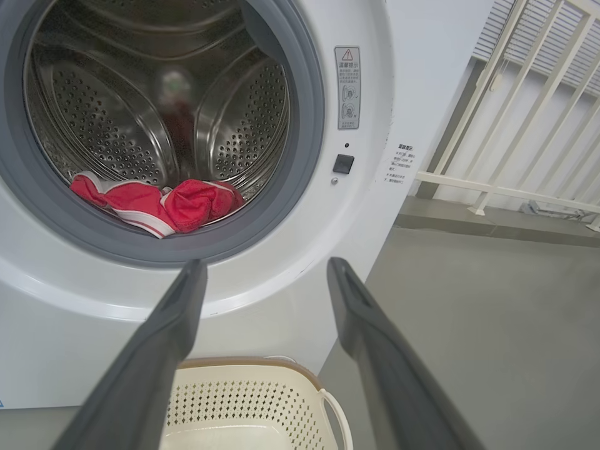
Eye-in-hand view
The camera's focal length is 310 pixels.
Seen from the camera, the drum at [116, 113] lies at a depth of 0.59 m.
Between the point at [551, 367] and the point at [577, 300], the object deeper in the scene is the point at [577, 300].
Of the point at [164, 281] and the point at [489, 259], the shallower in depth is the point at [164, 281].
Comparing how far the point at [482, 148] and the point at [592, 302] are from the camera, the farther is the point at [482, 148].
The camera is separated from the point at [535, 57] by 1.48 m.
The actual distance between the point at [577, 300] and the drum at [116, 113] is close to 1.79 m.
